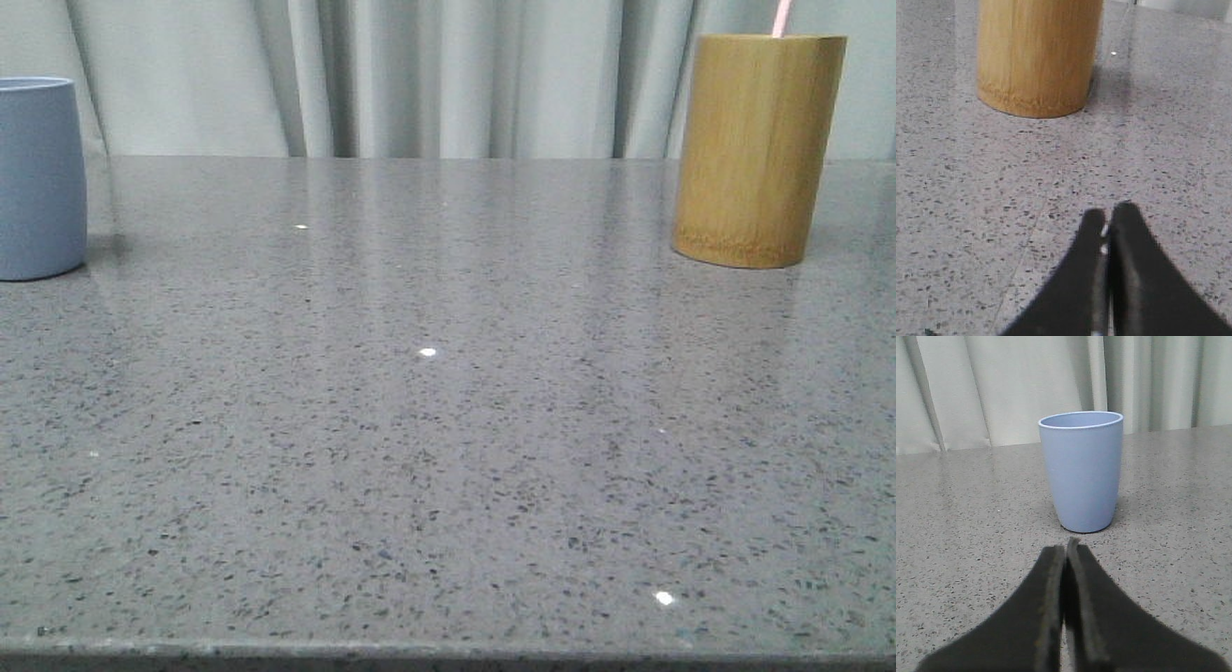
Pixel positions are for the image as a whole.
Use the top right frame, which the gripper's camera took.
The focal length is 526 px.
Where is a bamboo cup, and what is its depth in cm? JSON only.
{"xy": [1044, 7], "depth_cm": 31.1}
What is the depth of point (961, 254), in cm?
22.5
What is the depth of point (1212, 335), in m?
0.068
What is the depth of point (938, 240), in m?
0.230
